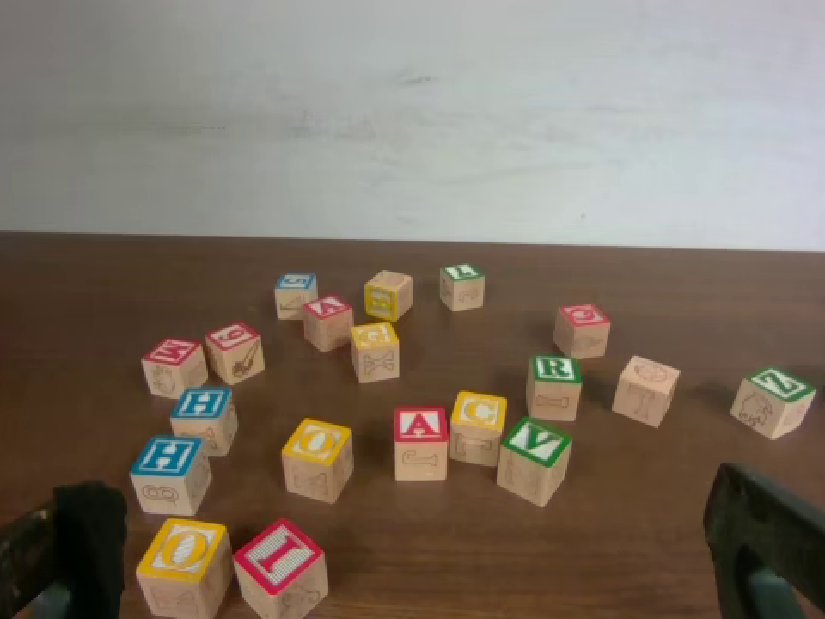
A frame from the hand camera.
From what you can see on screen, is the block seen at column 184, row 568 up or down from the cube seen at column 169, row 473?
[A] down
[B] up
[A]
Does the cube seen at column 169, row 473 sit right of your fingertips?
[A] No
[B] Yes
[A]
Tell me: which way should the gripper move sideways to avoid the block seen at column 184, row 568, left or right?
[A] right
[B] left
[A]
